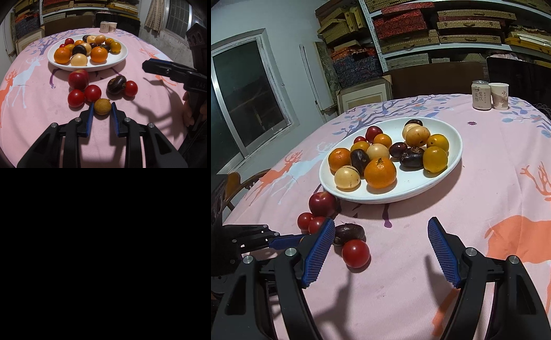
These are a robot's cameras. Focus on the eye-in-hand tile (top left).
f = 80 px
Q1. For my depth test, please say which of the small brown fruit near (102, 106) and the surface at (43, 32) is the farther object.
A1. surface at (43, 32)

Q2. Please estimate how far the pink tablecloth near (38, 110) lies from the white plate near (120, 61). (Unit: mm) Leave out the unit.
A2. 202

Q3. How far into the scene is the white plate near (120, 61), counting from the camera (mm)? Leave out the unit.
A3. 173

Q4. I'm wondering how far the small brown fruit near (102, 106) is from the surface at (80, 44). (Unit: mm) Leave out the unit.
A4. 190

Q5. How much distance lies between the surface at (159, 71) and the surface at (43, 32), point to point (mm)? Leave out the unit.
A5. 1469

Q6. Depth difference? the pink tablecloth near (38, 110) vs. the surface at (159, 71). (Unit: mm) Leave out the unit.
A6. 23

